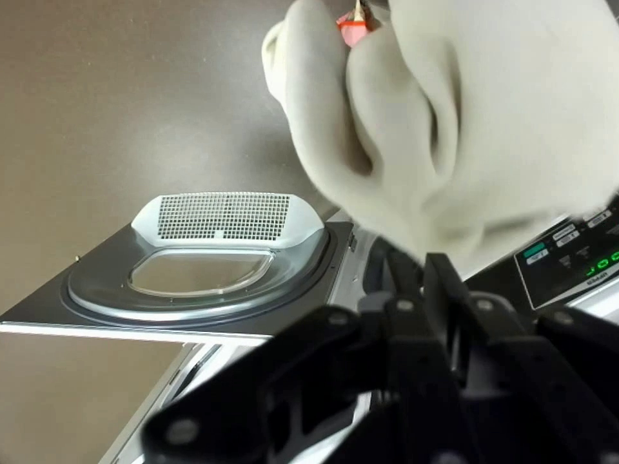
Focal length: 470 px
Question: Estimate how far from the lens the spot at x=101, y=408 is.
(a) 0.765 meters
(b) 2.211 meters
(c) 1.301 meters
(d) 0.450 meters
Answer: b

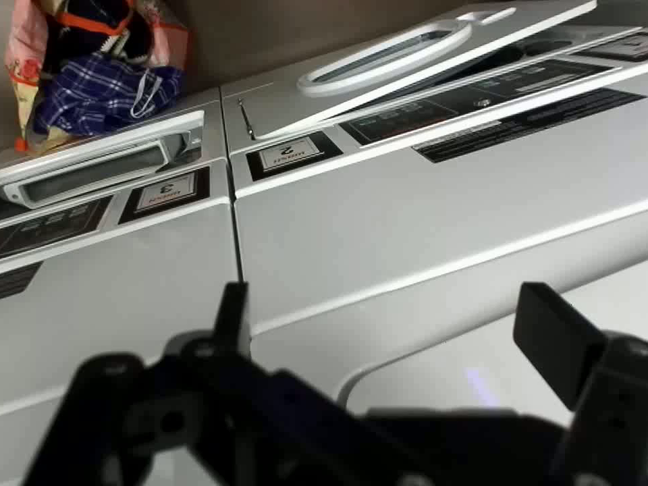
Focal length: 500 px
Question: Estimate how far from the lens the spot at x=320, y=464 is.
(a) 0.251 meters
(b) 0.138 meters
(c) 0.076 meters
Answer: c

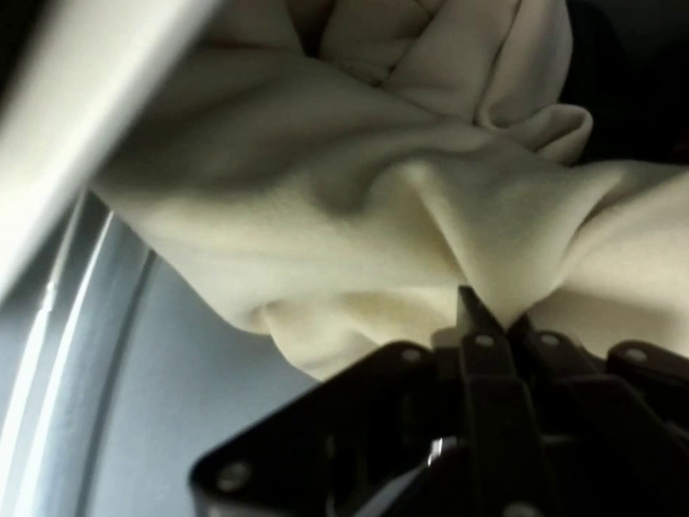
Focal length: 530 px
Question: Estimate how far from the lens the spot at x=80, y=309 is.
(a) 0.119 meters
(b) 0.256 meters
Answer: b

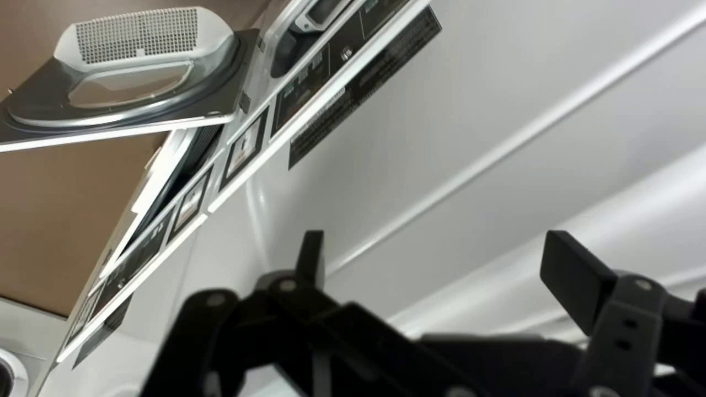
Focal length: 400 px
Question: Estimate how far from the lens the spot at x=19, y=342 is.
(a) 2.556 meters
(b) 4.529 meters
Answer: a

